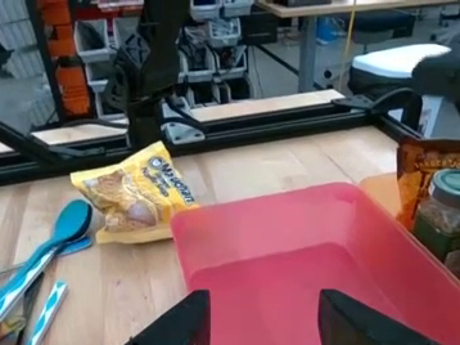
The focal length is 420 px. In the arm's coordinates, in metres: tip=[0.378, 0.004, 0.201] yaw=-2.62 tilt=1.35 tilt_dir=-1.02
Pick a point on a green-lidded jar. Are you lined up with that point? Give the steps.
Green-lidded jar: at (452, 193)
Where the gripper would land, going straight down: below the picture
Offset right in the picture: about 0.155 m
Offset up in the picture: about 0.200 m
Picture right, in the arm's axes = (cos(yaw), sin(yaw)) = (cos(-2.62), sin(-2.62)) = (-0.867, -0.498)
Picture up, in the arm's axes = (-sin(yaw), cos(yaw)) = (0.498, -0.867)
Move = offset right * picture right + offset up * picture up = 0.155 * (-0.867, -0.498) + 0.200 * (0.498, -0.867) = (-0.035, -0.251) m
New position = tip + move = (0.378, 0.004) + (-0.035, -0.251) = (0.343, -0.247) m
Length of the move = sqrt((-0.035)^2 + (-0.251)^2) = 0.253 m
Lined up (within 0.02 m)? 0.253 >= 0.02, so no
